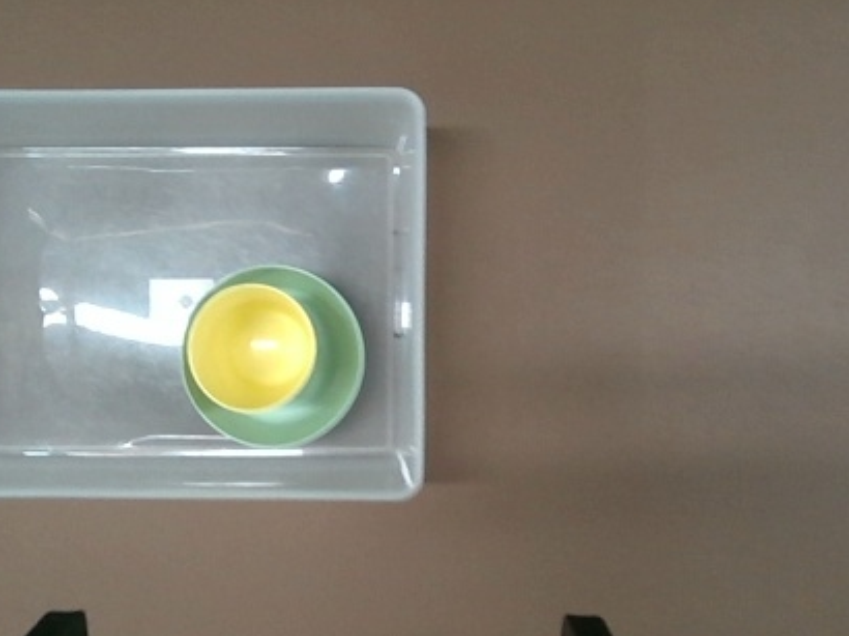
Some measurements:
Input: Give a pixel on a bowl, and its distance along the optical axis in metres.
Output: <338, 390>, 0.532m
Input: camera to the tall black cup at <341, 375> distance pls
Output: I don't see a tall black cup.
Input: Point to the cup, then give the depth in metres.
Output: <255, 347>, 0.504m
